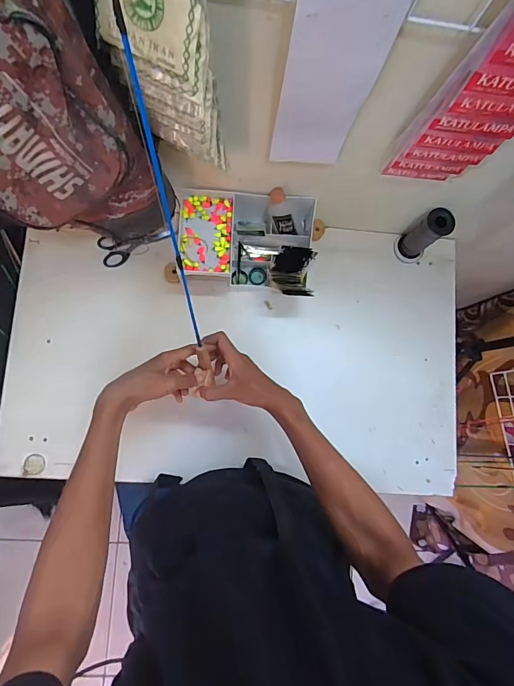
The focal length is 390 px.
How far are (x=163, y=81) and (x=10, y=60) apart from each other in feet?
0.41

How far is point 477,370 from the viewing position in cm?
119.6

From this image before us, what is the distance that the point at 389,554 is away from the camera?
42.2cm

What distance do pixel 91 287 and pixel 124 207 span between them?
0.24m

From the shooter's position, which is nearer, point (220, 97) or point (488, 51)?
point (488, 51)

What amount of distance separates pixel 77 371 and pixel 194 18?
57.0 centimetres

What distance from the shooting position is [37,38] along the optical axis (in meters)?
0.28

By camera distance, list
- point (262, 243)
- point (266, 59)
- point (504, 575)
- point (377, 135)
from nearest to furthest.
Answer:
1. point (266, 59)
2. point (377, 135)
3. point (262, 243)
4. point (504, 575)

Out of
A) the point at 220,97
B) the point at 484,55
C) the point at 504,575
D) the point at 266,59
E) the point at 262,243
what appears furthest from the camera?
the point at 504,575

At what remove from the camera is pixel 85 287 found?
28.11 inches

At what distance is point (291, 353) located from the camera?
29.84 inches

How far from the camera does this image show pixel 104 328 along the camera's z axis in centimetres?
71.9

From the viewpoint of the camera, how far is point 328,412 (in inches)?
29.79

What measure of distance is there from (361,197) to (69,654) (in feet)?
2.21

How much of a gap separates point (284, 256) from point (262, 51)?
11.42 inches

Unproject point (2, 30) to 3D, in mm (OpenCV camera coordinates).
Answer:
(-168, -207, 261)

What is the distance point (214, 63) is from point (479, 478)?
1136mm

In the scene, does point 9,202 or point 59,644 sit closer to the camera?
point 59,644

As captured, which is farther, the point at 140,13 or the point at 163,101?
the point at 163,101

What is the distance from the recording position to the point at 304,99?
0.43 m

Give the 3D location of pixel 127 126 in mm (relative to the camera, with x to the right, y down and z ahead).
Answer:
(-142, -238, 434)

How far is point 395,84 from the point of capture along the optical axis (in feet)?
1.55

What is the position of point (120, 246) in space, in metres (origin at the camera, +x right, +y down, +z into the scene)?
(-0.247, -0.176, 0.716)
